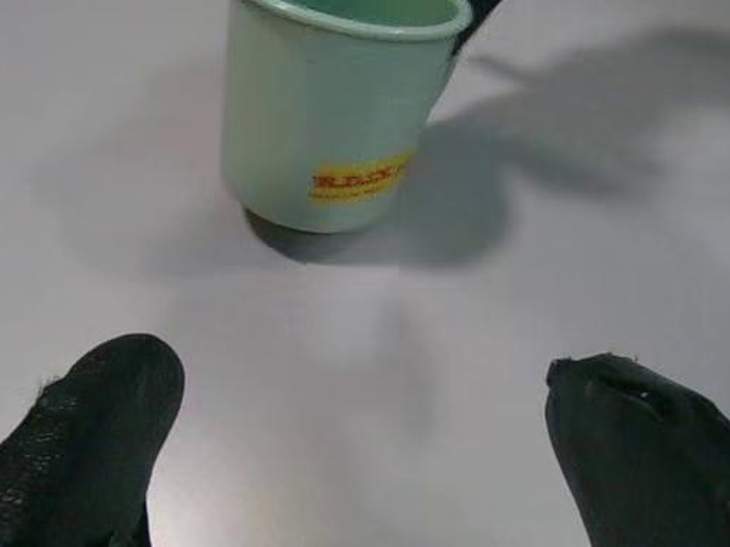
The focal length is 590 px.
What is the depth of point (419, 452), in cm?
19.0
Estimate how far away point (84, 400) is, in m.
0.071
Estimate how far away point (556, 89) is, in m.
0.309
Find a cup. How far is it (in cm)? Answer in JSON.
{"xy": [343, 56], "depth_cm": 17.1}
